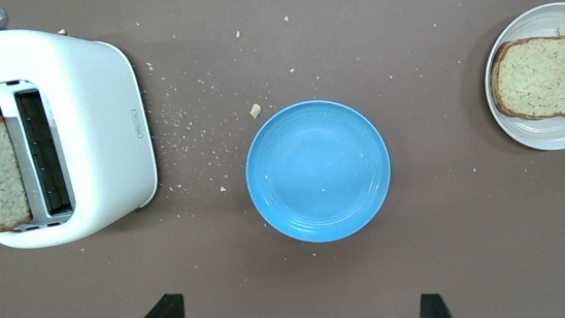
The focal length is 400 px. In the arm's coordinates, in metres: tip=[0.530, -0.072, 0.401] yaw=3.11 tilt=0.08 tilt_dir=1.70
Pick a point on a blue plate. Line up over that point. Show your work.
Blue plate: pixel (317, 170)
Spot straight below the gripper: (318, 147)
Error right in the image ≈ -0.002 m
Error up in the image ≈ -0.034 m
Image right, in the arm's axes = (cos(yaw), sin(yaw)) = (cos(3.11), sin(3.11)) = (-1.000, 0.032)
Image up, in the arm's axes = (-sin(yaw), cos(yaw)) = (-0.032, -1.000)
Move = error right × image right + error up × image up = -0.002 × (-1.000, 0.032) + (-0.034) × (-0.032, -1.000) = (0.003, 0.034) m
Target = tip + move = (0.530, -0.072) + (0.003, 0.034) = (0.533, -0.038) m
Length of the move = √(0.003² + 0.034²) = 0.034 m
Lined up before the move (within 0.02 m)? 0.034 ≥ 0.02, so no
